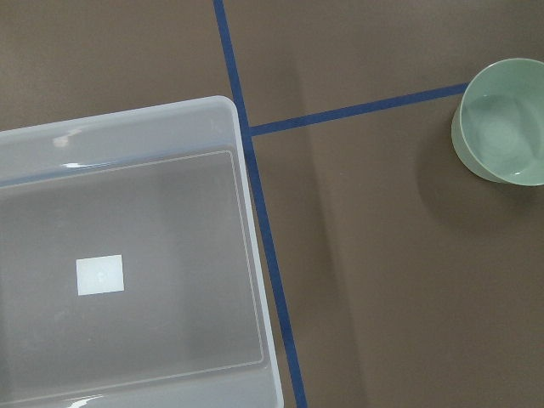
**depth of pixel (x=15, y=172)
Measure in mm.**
383

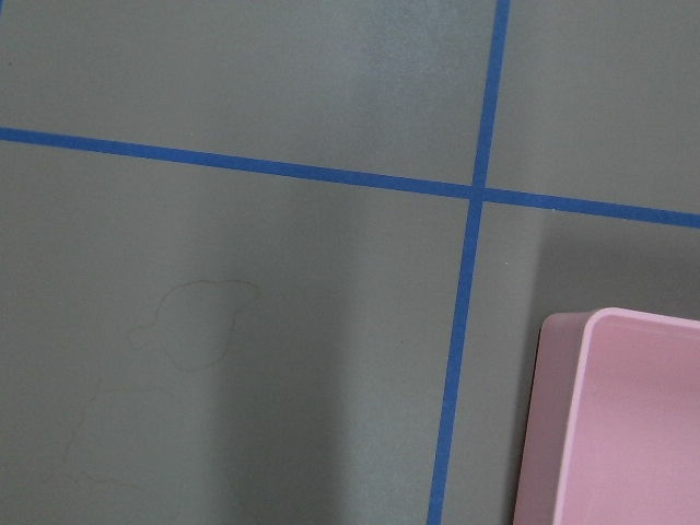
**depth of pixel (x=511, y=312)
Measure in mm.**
370

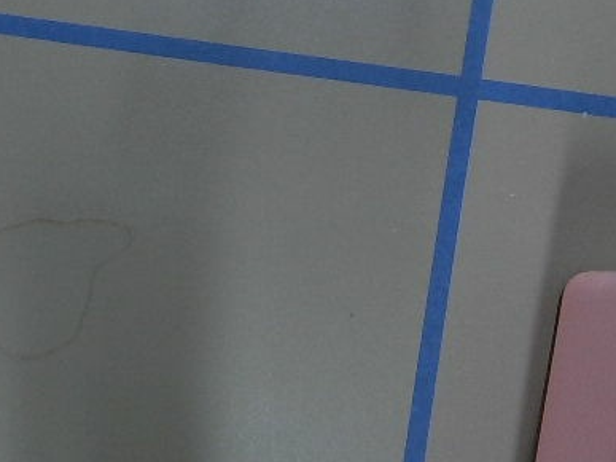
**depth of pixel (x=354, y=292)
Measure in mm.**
361

